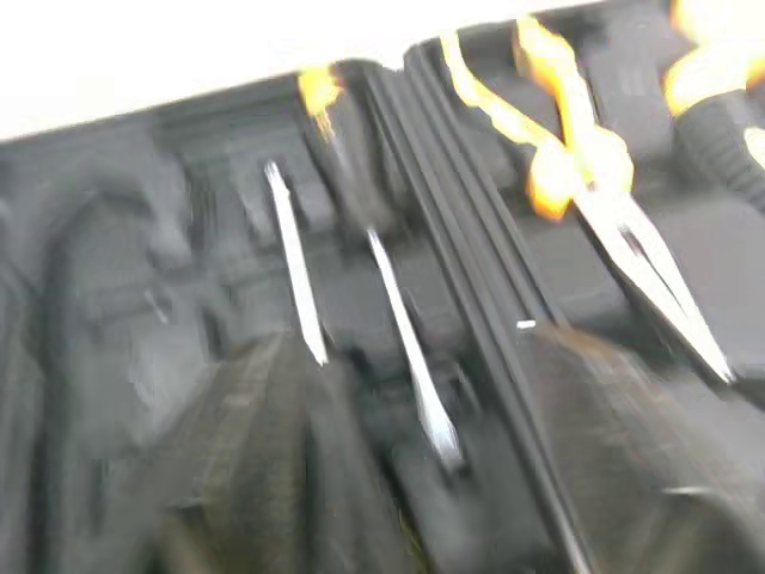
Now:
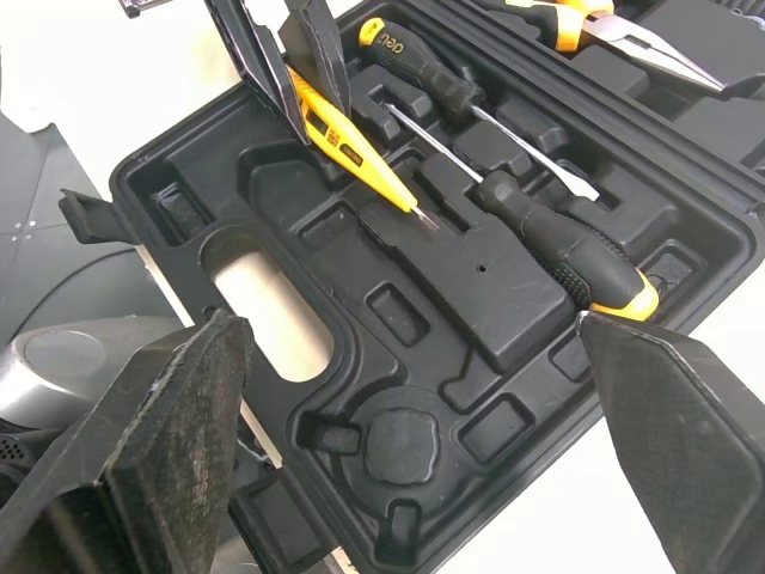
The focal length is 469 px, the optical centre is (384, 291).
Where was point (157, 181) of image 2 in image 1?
out of view
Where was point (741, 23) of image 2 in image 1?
out of view
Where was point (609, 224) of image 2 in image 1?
[431, 518]
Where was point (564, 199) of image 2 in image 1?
[407, 436]
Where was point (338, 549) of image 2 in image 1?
out of view
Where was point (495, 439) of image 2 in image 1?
out of view
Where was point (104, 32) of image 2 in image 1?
out of view
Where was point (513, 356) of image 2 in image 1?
out of view
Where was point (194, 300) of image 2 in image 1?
out of view
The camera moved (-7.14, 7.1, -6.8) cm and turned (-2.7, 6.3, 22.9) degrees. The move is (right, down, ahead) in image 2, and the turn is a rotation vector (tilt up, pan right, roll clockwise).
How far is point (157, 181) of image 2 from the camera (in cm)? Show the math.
Same point in image 1: out of view, so can't triangulate
Estimated depth ≈ 23.2 cm
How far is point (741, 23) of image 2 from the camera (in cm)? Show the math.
Same point in image 1: out of view, so can't triangulate
Estimated depth ≈ 21.0 cm
